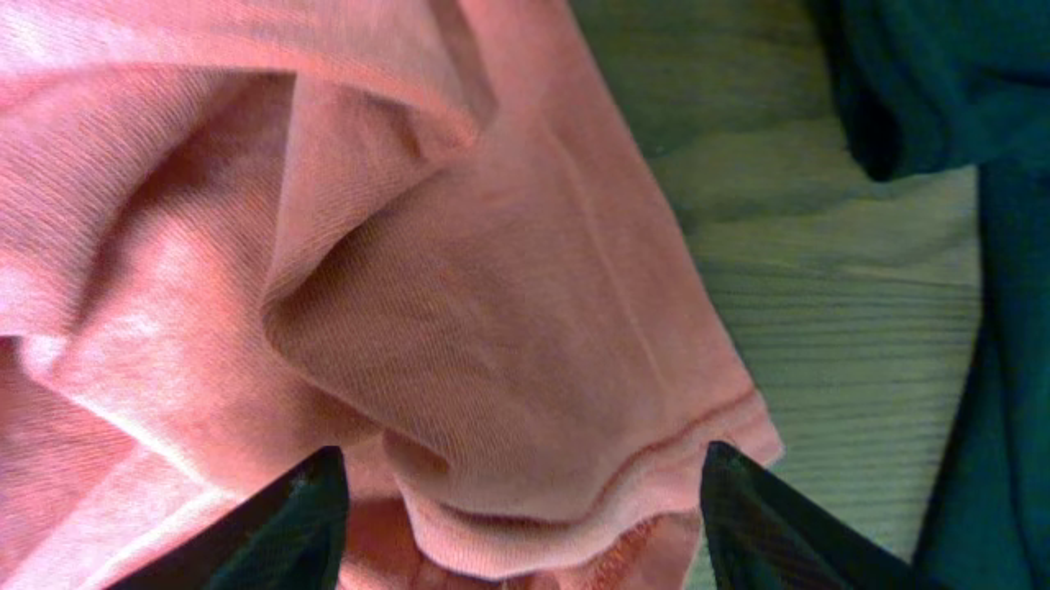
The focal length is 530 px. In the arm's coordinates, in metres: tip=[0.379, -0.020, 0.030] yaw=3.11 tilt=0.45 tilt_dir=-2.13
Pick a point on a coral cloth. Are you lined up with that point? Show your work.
Coral cloth: pixel (345, 251)
Spot straight below the gripper: (499, 453)
Error right in the image ≈ -0.030 m
Error up in the image ≈ 0.043 m
Image right, in the arm's axes = (cos(yaw), sin(yaw)) = (cos(3.11), sin(3.11)) = (-1.000, 0.032)
Image up, in the arm's axes = (-sin(yaw), cos(yaw)) = (-0.032, -1.000)
Move = error right × image right + error up × image up = -0.030 × (-1.000, 0.032) + 0.043 × (-0.032, -1.000) = (0.029, -0.044) m
New position = tip + move = (0.379, -0.020) + (0.029, -0.044) = (0.408, -0.064) m
Distance to move = √(0.029² + (-0.044)²) = 0.053 m
Lined up (within 0.02 m)? 0.053 ≥ 0.02, so no
